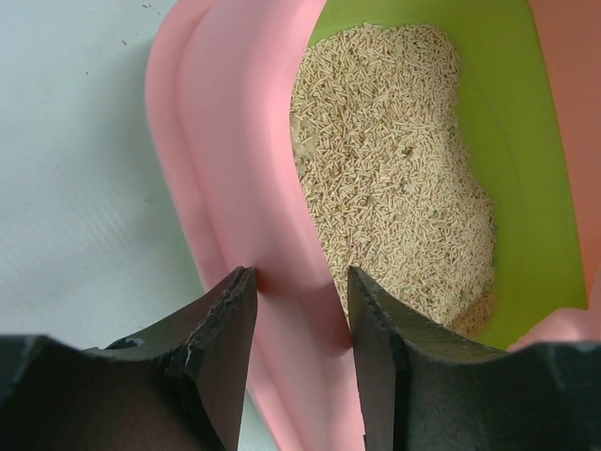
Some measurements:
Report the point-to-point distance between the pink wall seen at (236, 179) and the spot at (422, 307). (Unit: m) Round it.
0.23 meters
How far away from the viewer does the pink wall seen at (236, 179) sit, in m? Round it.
0.13 meters
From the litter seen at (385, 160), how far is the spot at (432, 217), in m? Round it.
0.07 meters
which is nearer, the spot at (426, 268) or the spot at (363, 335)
The spot at (363, 335)
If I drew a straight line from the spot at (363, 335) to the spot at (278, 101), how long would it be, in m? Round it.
0.07 meters
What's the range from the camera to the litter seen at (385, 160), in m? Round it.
0.28 meters
